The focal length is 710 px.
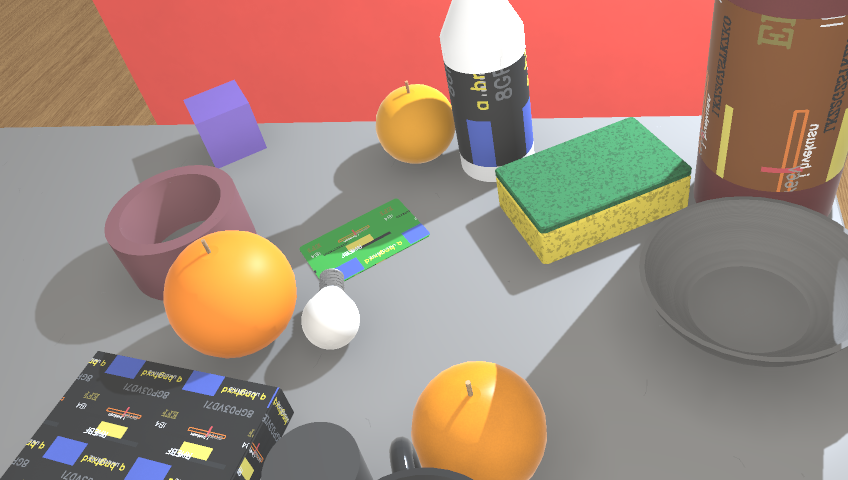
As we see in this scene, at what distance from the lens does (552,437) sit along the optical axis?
390 millimetres

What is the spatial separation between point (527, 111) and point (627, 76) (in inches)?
18.05

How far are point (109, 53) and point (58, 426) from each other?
7.775 ft

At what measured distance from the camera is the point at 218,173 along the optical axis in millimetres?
541

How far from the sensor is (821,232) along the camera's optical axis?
423 mm

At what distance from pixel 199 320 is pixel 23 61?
2.602 meters

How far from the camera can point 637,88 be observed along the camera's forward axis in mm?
937

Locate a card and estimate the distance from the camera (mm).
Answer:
(365, 240), 529 mm

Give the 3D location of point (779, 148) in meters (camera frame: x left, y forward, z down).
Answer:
(-0.207, 0.416, -0.053)

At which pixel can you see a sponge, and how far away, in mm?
(592, 188), 475 mm

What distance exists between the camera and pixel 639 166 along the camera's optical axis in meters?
0.482

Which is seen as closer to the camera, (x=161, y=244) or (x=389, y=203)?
(x=161, y=244)

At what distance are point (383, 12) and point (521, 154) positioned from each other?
47.7 centimetres

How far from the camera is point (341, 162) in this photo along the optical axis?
60.6cm

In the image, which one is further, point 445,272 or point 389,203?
point 389,203

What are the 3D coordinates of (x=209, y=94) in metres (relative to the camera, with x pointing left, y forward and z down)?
(0.189, 0.630, -0.128)

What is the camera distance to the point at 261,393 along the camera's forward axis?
0.413 metres

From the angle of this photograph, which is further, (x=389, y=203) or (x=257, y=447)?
(x=389, y=203)

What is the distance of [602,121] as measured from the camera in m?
0.583
